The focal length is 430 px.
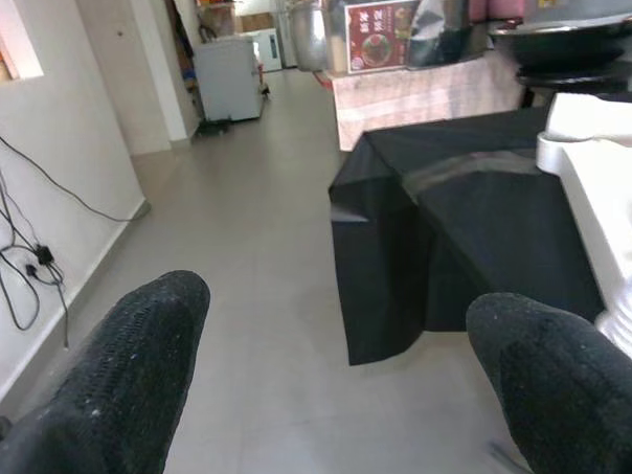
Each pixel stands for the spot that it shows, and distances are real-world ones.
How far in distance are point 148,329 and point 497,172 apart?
50.7cm

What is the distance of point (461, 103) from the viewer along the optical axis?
130.1 centimetres

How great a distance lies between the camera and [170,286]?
0.289 feet

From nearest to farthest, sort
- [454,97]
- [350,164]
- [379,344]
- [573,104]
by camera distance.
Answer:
[573,104] → [350,164] → [379,344] → [454,97]

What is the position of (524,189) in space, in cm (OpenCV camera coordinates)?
(22.6, -5.1, 46.2)

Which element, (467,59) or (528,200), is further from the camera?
(467,59)

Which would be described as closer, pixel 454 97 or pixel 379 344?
pixel 379 344

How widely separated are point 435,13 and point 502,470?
113.8 cm

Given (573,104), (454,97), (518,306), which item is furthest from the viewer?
(454,97)

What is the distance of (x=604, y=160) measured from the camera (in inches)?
15.43

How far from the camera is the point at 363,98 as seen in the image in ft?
4.16

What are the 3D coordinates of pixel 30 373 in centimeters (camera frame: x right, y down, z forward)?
(-84.8, 40.5, 125.6)

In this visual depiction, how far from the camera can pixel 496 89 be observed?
125.2 cm

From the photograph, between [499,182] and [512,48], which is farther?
[512,48]

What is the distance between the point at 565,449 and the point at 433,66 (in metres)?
1.32

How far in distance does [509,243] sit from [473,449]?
70.0cm

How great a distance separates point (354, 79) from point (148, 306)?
4.137 ft

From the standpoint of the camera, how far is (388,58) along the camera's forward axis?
1248mm

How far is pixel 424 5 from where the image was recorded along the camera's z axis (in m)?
1.17

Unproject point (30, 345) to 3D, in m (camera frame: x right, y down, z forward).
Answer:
(-0.866, 0.331, 1.281)

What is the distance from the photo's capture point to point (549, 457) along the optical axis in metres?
0.07

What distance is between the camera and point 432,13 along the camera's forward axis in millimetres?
1176

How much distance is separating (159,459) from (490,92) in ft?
4.65
